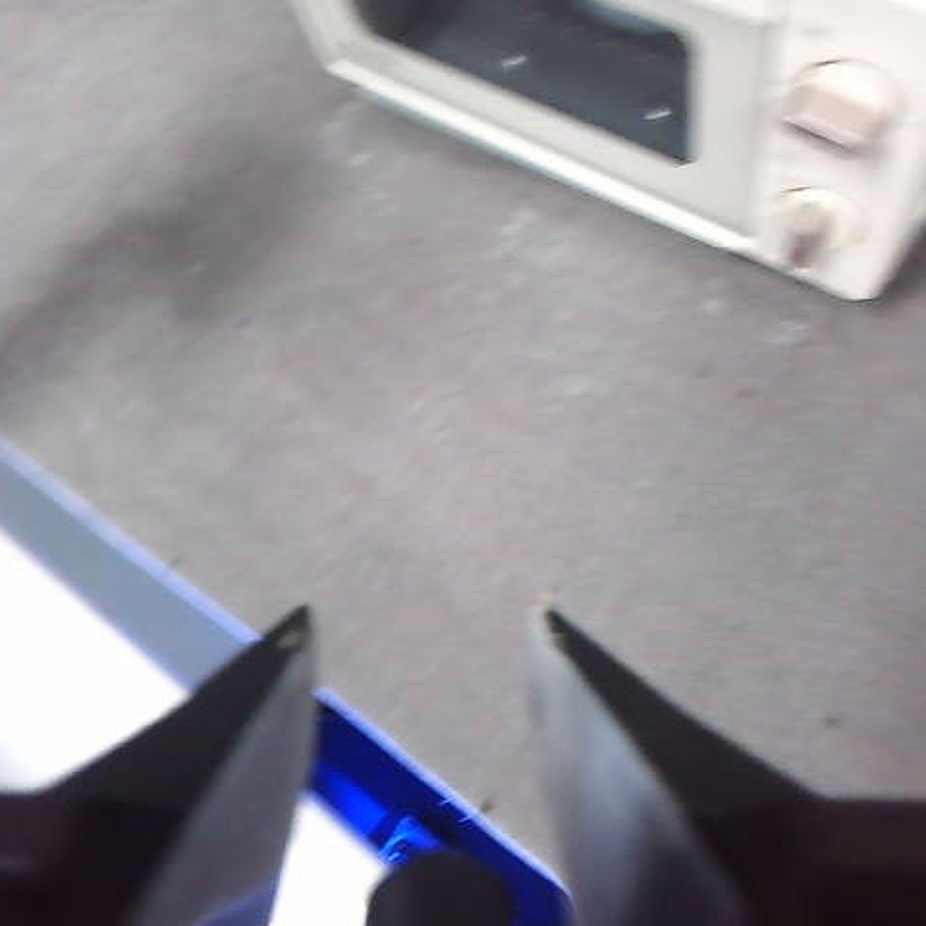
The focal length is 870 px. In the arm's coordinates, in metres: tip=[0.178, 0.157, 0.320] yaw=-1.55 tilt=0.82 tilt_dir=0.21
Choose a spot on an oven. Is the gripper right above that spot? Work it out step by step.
Oven: pixel (658, 85)
Spot straight below the gripper: (542, 788)
Gap right in the image ≈ 0.074 m
Gap up in the image ≈ 0.291 m
Image right, in the arm's axes = (cos(yaw), sin(yaw)) = (cos(-1.55), sin(-1.55)) = (0.021, -1.000)
Image up, in the arm's axes = (-sin(yaw), cos(yaw)) = (1.000, 0.021)
Move = gap right × image right + gap up × image up = 0.074 × (0.021, -1.000) + 0.291 × (1.000, 0.021) = (0.293, -0.068) m
New position = tip + move = (0.178, 0.157) + (0.293, -0.068) = (0.471, 0.089) m
Distance to move = √(0.293² + (-0.068)²) = 0.301 m
Lined up (within 0.02 m)? 0.301 ≥ 0.02, so no
